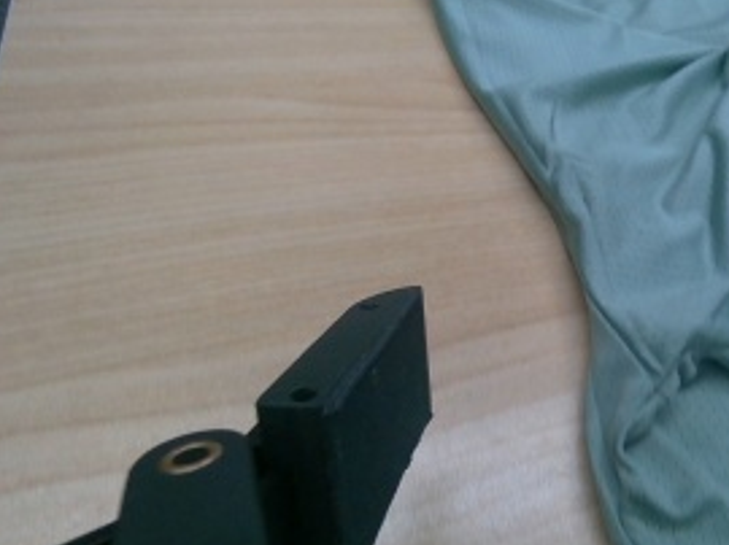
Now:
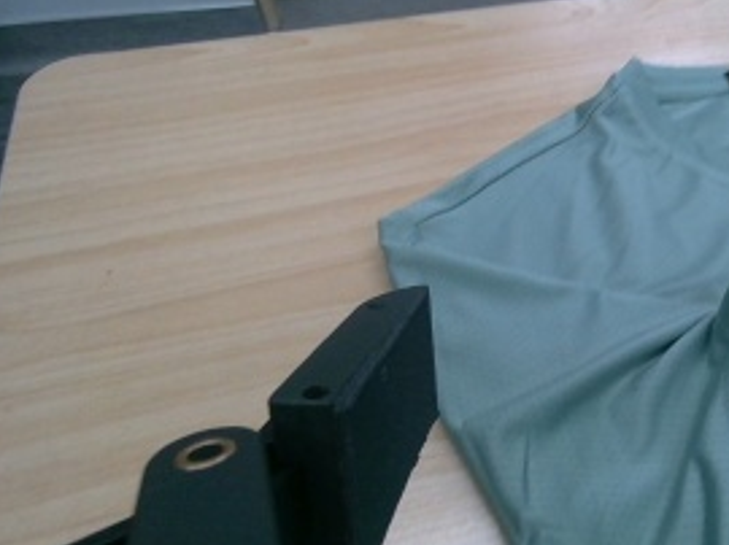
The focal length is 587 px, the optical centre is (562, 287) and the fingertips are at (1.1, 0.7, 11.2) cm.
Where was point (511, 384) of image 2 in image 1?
[539, 69]
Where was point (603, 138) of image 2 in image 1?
out of view
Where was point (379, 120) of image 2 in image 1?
out of view
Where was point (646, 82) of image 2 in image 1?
out of view
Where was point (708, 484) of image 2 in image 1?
[718, 152]
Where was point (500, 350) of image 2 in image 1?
[529, 49]
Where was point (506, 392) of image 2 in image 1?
[534, 73]
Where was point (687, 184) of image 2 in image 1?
out of view
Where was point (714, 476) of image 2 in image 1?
[723, 144]
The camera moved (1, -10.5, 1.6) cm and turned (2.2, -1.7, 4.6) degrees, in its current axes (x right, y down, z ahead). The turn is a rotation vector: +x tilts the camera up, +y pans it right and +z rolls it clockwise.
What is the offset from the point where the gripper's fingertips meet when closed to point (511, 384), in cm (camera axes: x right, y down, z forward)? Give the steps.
Match in image 1: (539, 69)
Lens distortion: small
Corrected for the turn = (539, 69) rotated by (-2.2, 1.7, -4.6) degrees = (540, 96)
Parallax in y = 96 - 384 = -288 px
Pixels from centre = 96 - 287 = -191 px
Depth = (focal length * move down - pixels from centre * move ahead) / parallax = (587 * (-10.5) - (-191) * 1.6) / (-288) = (-6163.5 - (-305.6)) / (-288) = -5857.9 / (-288) = 20.3 cm
Right of the camera = (x - centre x) * depth / focal length = (511 - 562) * 20.3 / 587 = -1.8 cm
Down from the camera = (y - centre y) * depth / focal length = (384 - 287) * 20.3 / 587 = 3.4 cm
Offset = (right, down, depth) - fingertips = (-1.8, 3.4, 20.3) - (1.1, 0.7, 11.2) = (-2.9, 2.7, 9.1) cm
Is that point where the fingertips would close? no
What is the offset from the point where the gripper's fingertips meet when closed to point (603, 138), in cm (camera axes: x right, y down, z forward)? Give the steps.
Match in image 1: out of view, so can't triangulate
Depth by eye: about 28.1 cm
Right of the camera = (x - centre x) * depth / focal length = (603 - 562) * 28.1 / 587 = 2.0 cm
Down from the camera = (y - centre y) * depth / focal length = (138 - 287) * 28.1 / 587 = -7.1 cm
Offset = (right, down, depth) - fingertips = (2.0, -7.1, 28.1) - (1.1, 0.7, 11.2) = (0.9, -7.8, 16.9) cm
Is that point where the fingertips would close? no
